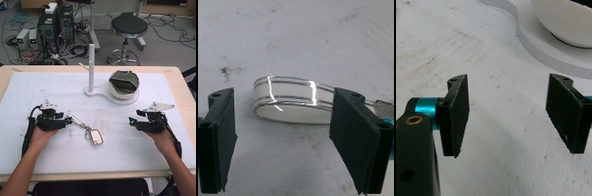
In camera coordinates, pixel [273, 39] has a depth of 0.167 metres.
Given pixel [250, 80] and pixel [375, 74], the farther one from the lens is pixel [375, 74].
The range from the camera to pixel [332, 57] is 0.176 metres.
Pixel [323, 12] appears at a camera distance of 0.207 metres.
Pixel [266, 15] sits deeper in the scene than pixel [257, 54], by 0.026 metres.
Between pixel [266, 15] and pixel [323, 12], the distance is 0.054 metres.
